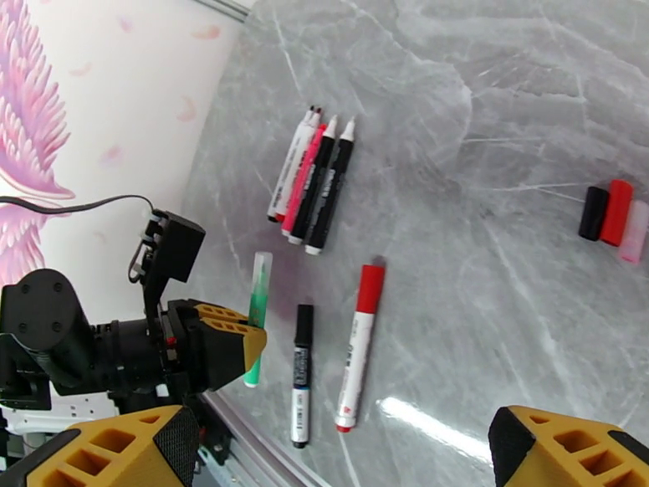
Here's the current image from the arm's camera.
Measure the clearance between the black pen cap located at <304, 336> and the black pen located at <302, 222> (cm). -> 6 cm.
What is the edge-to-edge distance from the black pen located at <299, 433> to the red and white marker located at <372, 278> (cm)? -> 5 cm.
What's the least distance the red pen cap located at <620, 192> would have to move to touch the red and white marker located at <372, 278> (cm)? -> 17 cm.
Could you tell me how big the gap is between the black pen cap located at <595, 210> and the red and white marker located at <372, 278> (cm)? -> 15 cm.
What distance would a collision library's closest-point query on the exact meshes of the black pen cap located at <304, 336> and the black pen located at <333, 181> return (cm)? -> 5 cm.
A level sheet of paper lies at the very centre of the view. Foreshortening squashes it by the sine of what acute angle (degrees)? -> 43°.
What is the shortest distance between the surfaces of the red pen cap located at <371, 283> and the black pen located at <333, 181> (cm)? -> 6 cm.
